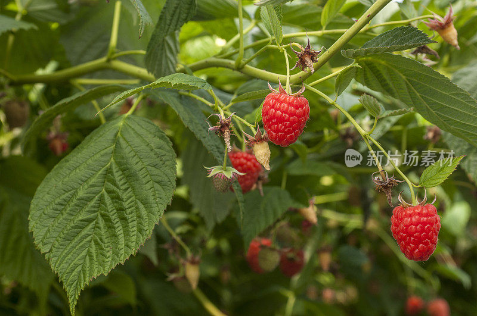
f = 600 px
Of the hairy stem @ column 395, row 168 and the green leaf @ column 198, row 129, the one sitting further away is the green leaf.
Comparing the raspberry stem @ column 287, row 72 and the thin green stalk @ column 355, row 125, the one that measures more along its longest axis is the thin green stalk.
